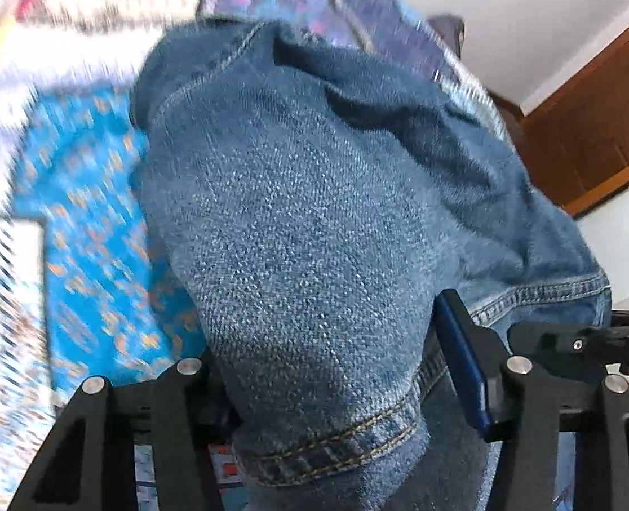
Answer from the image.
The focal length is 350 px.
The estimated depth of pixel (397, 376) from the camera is 0.087 meters.
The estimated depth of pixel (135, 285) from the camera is 0.238 meters.
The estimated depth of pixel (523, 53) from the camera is 1.476 meters.
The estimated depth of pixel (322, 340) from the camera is 0.083 meters.
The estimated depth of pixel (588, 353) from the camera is 0.129 meters.
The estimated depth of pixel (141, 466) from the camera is 0.177 meters.
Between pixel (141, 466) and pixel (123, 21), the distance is 0.429 meters.
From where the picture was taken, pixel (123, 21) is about 0.287 meters away.
